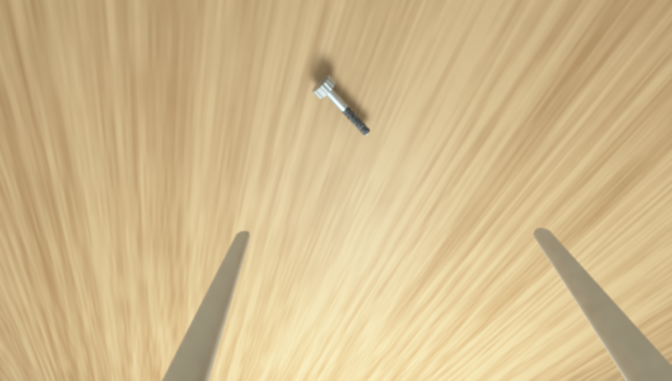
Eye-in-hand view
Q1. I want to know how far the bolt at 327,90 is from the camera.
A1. 0.165 meters

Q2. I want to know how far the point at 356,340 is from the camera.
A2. 0.327 meters

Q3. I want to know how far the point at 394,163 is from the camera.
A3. 0.205 meters

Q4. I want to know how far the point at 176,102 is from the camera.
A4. 0.179 meters

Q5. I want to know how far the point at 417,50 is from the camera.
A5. 0.166 meters

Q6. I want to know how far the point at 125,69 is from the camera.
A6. 0.168 meters

